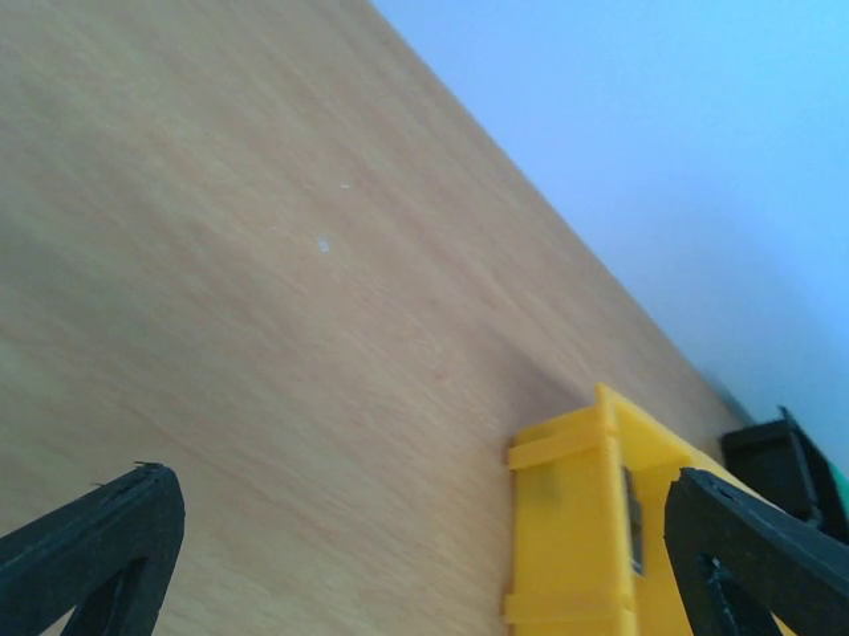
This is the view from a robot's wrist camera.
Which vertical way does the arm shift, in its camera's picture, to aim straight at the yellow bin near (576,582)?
To point right at the yellow bin near (576,582), the image-frame shift for the gripper is down.
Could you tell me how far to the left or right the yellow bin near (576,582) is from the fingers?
I need to move sideways to line up with the yellow bin near (576,582), and the move is 77 mm to the right.
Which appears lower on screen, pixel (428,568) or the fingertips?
Pixel (428,568) is lower in the shot.
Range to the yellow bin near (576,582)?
The estimated depth of the yellow bin near (576,582) from the camera is 263 mm.
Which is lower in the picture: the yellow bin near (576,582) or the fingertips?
The yellow bin near (576,582) is lower in the picture.
